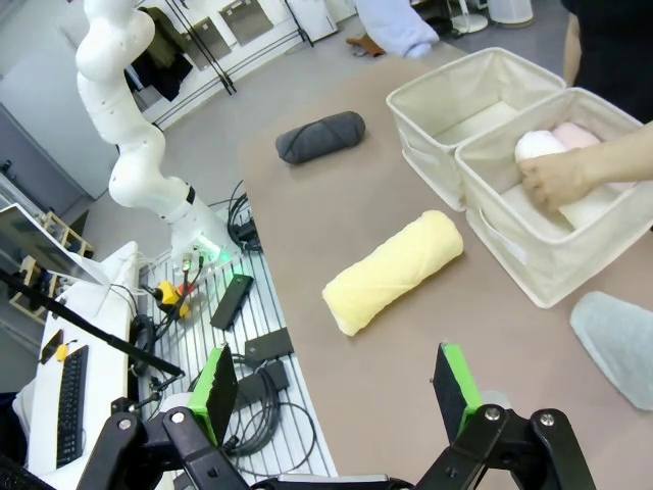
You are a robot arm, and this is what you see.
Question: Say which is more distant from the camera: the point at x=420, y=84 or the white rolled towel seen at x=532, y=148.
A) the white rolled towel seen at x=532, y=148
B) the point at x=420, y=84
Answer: B

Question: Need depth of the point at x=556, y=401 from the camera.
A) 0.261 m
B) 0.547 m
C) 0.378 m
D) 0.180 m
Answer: C

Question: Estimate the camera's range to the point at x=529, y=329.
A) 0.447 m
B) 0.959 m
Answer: A

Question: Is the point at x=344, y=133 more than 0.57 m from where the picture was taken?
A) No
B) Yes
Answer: B

